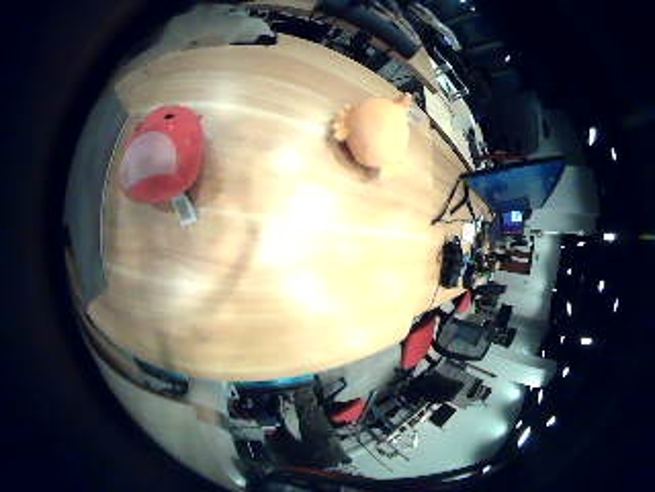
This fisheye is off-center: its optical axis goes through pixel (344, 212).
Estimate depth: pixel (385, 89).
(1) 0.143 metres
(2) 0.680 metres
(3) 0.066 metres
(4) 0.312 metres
4
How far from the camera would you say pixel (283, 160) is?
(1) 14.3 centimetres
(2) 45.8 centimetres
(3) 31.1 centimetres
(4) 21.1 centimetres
4
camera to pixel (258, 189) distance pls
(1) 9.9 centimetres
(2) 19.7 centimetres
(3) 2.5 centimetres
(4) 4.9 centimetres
2
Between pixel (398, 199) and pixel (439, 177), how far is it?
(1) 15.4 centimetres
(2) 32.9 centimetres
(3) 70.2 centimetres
2
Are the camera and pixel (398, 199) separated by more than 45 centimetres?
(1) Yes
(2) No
2
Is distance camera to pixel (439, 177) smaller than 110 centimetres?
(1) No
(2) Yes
2
